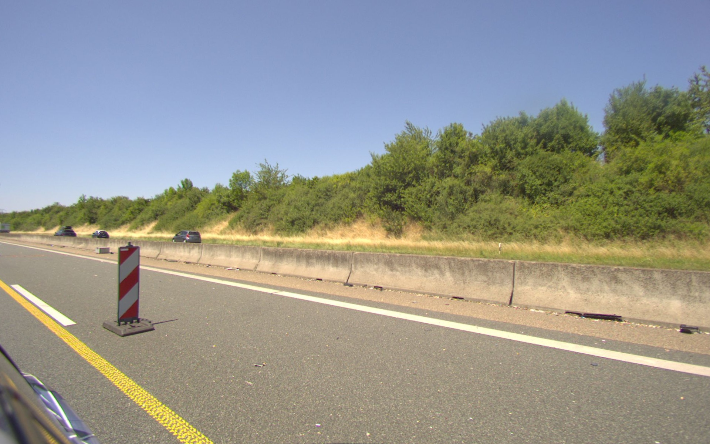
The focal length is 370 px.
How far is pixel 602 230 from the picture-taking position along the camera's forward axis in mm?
23143

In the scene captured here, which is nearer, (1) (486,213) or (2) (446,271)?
(2) (446,271)

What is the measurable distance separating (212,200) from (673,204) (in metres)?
61.2

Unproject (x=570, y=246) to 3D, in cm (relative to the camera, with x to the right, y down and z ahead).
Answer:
(1414, 158, 2363)

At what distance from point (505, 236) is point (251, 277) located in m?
20.7

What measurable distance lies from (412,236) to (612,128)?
18.0 m

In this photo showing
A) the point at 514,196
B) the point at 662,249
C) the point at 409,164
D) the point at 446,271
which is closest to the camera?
the point at 446,271

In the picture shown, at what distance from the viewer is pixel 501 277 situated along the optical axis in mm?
6937

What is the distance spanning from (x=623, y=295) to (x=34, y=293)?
11.7 metres

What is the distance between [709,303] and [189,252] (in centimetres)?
1548

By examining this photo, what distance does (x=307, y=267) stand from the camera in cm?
1046

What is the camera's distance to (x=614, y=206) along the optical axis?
23515 mm

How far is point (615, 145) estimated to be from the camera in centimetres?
2869

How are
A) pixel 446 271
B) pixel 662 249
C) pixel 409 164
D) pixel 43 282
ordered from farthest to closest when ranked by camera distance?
pixel 409 164, pixel 662 249, pixel 43 282, pixel 446 271

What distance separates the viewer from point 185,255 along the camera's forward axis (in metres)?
15.5

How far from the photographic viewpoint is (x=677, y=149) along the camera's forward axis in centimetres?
2472

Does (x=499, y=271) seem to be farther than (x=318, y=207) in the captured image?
No

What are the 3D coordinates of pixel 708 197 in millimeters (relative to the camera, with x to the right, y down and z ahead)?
(20571, -1279, 21131)

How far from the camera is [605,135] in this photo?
2926 centimetres

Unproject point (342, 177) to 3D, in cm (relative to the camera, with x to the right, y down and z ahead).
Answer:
(-79, -500, 4433)

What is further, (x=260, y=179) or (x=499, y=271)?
(x=260, y=179)

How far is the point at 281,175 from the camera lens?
54.7 m

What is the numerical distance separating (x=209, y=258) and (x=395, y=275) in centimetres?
862
